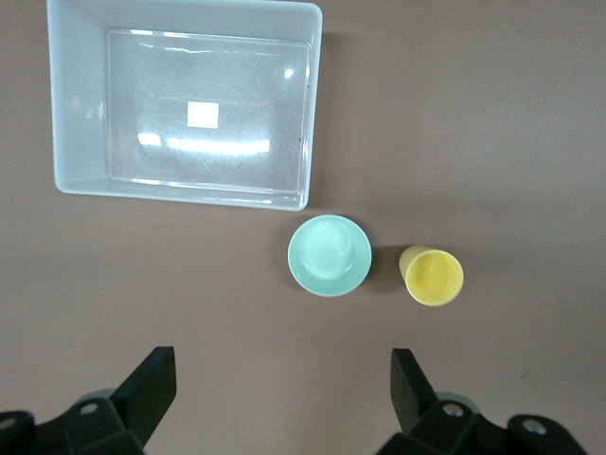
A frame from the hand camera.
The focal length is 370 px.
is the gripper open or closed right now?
the gripper is open, with a wide gap between its two black fingers.
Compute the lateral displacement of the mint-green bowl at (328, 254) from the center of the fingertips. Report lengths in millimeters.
Right: 44 millimetres.
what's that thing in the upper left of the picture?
it's a translucent, whitish rectangular plastic bin.
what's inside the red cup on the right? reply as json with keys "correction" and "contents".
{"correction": "the cup on the right is yellow, not red", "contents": "nothing visible, it looks empty"}
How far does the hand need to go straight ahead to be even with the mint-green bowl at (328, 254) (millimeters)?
406 millimetres.
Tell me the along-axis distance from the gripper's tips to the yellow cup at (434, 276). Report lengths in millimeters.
377 millimetres.
